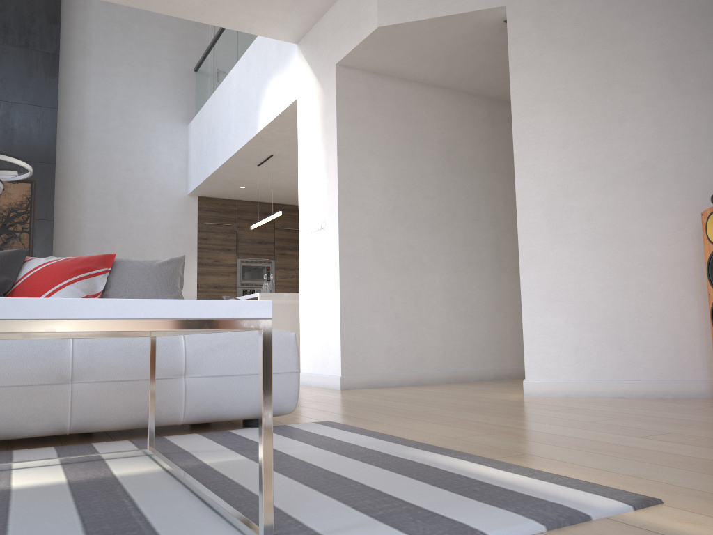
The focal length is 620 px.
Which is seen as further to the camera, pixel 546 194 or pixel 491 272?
pixel 491 272

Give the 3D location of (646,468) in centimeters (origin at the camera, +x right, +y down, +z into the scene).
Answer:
(80, 55, 170)

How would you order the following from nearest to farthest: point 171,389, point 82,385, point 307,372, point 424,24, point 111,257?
1. point 82,385
2. point 171,389
3. point 111,257
4. point 424,24
5. point 307,372

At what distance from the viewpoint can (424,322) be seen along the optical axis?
4.95 metres

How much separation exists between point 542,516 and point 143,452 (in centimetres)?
131

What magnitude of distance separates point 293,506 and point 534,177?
3.00 metres

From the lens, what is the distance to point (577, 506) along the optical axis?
4.26 feet

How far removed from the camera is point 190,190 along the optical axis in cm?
885

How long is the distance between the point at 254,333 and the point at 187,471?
3.16 feet

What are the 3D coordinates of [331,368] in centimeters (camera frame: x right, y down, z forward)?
(-19, 77, 470)

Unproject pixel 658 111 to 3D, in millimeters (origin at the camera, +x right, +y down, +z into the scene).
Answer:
(1799, -927, 3679)

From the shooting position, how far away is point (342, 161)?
4754 mm

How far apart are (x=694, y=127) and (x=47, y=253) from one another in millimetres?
7194

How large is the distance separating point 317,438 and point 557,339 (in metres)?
1.99

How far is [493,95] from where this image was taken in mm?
5514

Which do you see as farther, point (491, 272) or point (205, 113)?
point (205, 113)

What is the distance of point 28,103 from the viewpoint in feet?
25.7

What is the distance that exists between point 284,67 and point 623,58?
3113 mm

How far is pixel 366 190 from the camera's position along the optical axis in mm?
4825

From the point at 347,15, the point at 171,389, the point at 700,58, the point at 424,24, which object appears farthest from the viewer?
the point at 347,15

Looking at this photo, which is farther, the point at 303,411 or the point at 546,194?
the point at 546,194

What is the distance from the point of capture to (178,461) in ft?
6.18

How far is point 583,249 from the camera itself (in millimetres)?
3719
